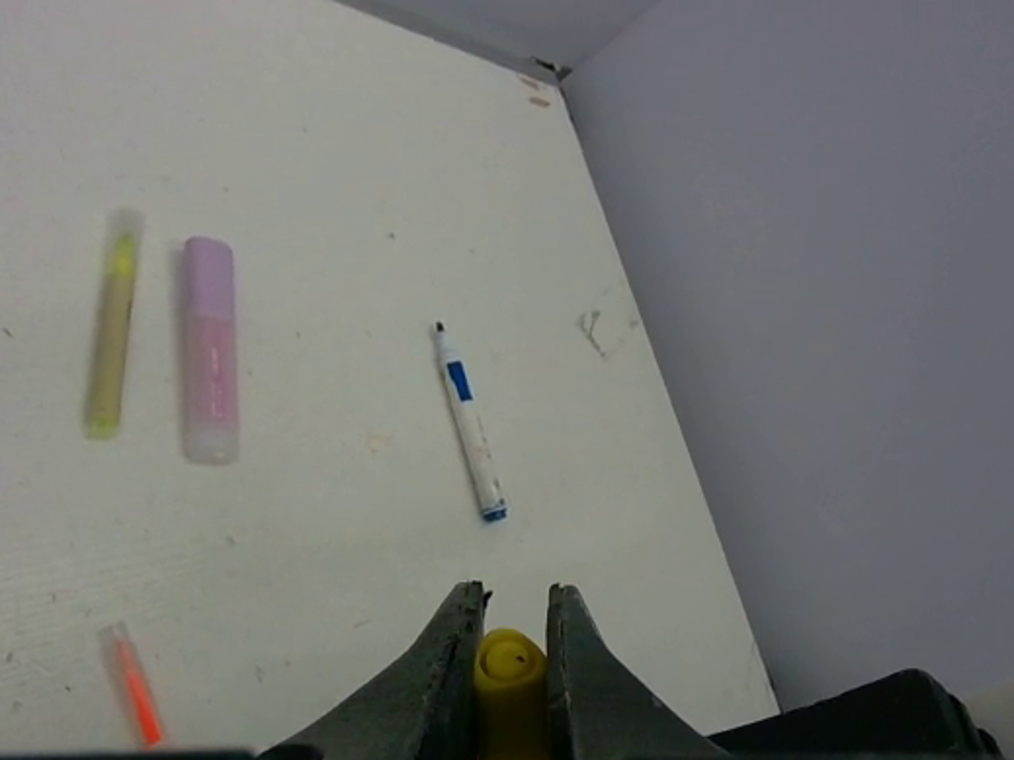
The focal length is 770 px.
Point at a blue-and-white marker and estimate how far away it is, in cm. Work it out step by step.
Location: (469, 426)
Edge pixels: (439, 322), (497, 521)
Apparent size = √((497 − 439)² + (521 − 322)²) = 207 px
Physical size ≈ 14.1 cm
Distance = focal length × physical size ÷ apparent size = 770 × 14.1 ÷ 207 = 52.4 cm
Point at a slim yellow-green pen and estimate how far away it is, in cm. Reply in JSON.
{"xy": [122, 270], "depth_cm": 36.5}
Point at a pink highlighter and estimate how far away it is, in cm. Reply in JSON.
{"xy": [210, 258], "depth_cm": 39.1}
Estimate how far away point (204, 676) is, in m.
0.342
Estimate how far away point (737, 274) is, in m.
0.732
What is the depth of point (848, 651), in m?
0.718
